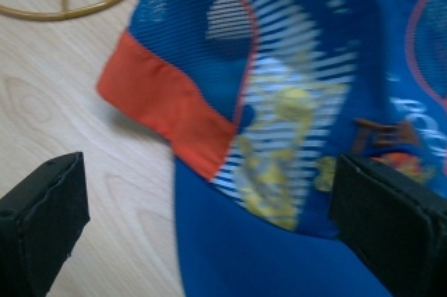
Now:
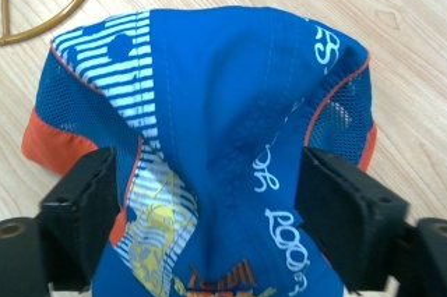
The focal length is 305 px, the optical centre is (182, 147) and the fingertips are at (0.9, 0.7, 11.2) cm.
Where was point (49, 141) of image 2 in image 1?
[136, 69]
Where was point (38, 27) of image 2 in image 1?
[97, 4]
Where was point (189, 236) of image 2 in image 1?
[341, 98]
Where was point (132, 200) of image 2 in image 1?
[252, 94]
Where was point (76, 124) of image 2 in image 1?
[168, 48]
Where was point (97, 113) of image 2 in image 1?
[198, 30]
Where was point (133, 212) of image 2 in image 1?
[251, 110]
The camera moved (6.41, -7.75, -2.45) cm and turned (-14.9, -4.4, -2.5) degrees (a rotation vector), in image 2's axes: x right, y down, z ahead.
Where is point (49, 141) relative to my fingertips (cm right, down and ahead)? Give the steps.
In image 1: (136, 69)
Lens distortion: small
Corrected for the turn = (136, 69) rotated by (14.9, 4.4, 2.5) degrees = (162, -24)
Disparity in y = -24 − 141 = -165 px
Pixels from centre = -24 − 147 = -171 px
Depth = (focal length × move down − pixels from centre × move ahead) / disparity = (305 × (-7.75) − (-171) × (-2.45)) / (-165) = (-2363.75 − 418.95) / (-165) = -2782.7 / (-165) = 16.9 cm
Right of the camera = (x − centre x) × depth / focal length = (49 − 182) × 16.9 / 305 = -7.4 cm
Down from the camera = (y − centre y) × depth / focal length = (141 − 147) × 16.9 / 305 = -0.3 cm
From the fingertips = (right, down, depth) − fingertips = (-7.4, -0.3, 16.9) − (0.9, 0.7, 11.2) = (-8.3, -1.0, 5.7) cm
Would the fingertips close on that exact spot? no
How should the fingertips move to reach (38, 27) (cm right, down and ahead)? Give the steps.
In image 1: (97, 4)
Lens distortion: small
Corrected for the turn = (97, 4) rotated by (14.9, 4.4, 2.5) degrees = (118, -109)
Disparity in y = -109 − 27 = -136 px
Pixels from centre = -109 − 147 = -256 px
Depth = (focal length × move down − pixels from centre × move ahead) / disparity = (305 × (-7.75) − (-256) × (-2.45)) / (-136) = (-2363.75 − 627.2) / (-136) = -2990.95 / (-136) = 22.0 cm
Right of the camera ≈ -10.5 cm
Down from the camera ≈ -8.8 cm
From the fingertips = (right, down, depth) − fingertips = (-10.5, -8.8, 22.0) − (0.9, 0.7, 11.2) = (-11.4, -9.5, 10.8) cm
Would the fingertips close on that exact spot? no
